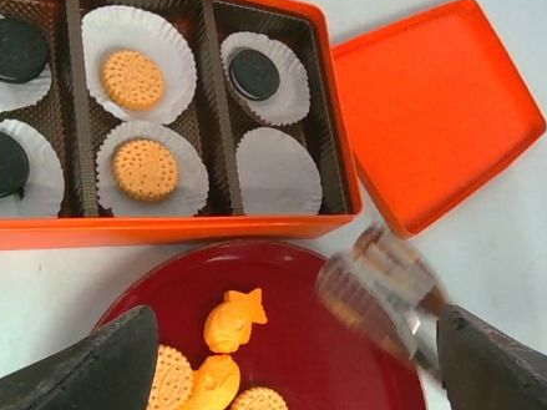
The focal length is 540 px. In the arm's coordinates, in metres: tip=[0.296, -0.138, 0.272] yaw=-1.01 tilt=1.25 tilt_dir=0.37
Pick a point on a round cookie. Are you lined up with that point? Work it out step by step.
Round cookie: pixel (172, 380)
Going straight down, the gripper lands at: (108, 383)
Offset right in the image ≈ 0.039 m
Offset up in the image ≈ 0.002 m
Image right, in the arm's axes = (cos(yaw), sin(yaw)) = (cos(-1.01), sin(-1.01)) = (0.532, -0.847)
Image up, in the arm's axes = (-sin(yaw), cos(yaw)) = (0.847, 0.532)
Move = offset right × image right + offset up × image up = 0.039 × (0.532, -0.847) + 0.002 × (0.847, 0.532) = (0.022, -0.032) m
Target = tip + move = (0.296, -0.138) + (0.022, -0.032) = (0.318, -0.170) m
Length of the move = √(0.022² + (-0.032)²) = 0.039 m
Lined up (within 0.02 m)? 0.039 ≥ 0.02, so no
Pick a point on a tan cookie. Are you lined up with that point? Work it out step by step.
Tan cookie: pixel (132, 76)
Going straight down, the gripper lands at: (108, 383)
Offset right in the image ≈ -0.011 m (measured parallel to the ground, though from here the point appears right of the landing spot)
Offset up in the image ≈ 0.229 m
Image right, in the arm's axes = (cos(yaw), sin(yaw)) = (cos(-1.01), sin(-1.01)) = (0.532, -0.847)
Image up, in the arm's axes = (-sin(yaw), cos(yaw)) = (0.847, 0.532)
Move = offset right × image right + offset up × image up = -0.011 × (0.532, -0.847) + 0.229 × (0.847, 0.532) = (0.188, 0.131) m
Target = tip + move = (0.296, -0.138) + (0.188, 0.131) = (0.484, -0.007) m
Length of the move = √(0.188² + 0.131²) = 0.229 m
Lined up (within 0.02 m)? 0.229 ≥ 0.02, so no
